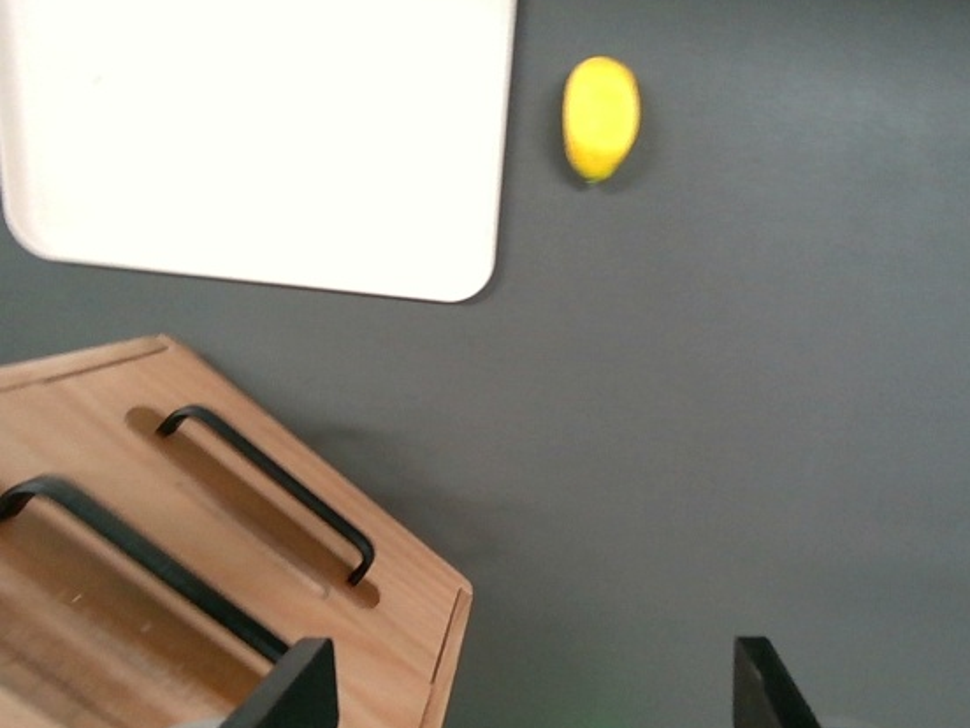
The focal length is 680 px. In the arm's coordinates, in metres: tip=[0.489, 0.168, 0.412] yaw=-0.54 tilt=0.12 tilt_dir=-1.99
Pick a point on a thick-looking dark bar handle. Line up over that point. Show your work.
Thick-looking dark bar handle: pixel (53, 487)
Where the gripper would land: (552, 353)
Gap right in the picture ≈ -0.227 m
Gap up in the picture ≈ -0.014 m
Picture right, in the arm's axes = (cos(yaw), sin(yaw)) = (cos(-0.54), sin(-0.54)) = (0.858, -0.514)
Picture up, in the arm's axes = (-sin(yaw), cos(yaw)) = (0.514, 0.858)
Move = gap right * picture right + gap up * picture up = -0.227 * (0.858, -0.514) + (-0.014) * (0.514, 0.858) = (-0.202, 0.105) m
Target = tip + move = (0.489, 0.168) + (-0.202, 0.105) = (0.287, 0.273) m
Distance to move = sqrt((-0.202)^2 + 0.105^2) = 0.228 m
Lined up before the move (within 0.02 m)? 0.228 >= 0.02, so no
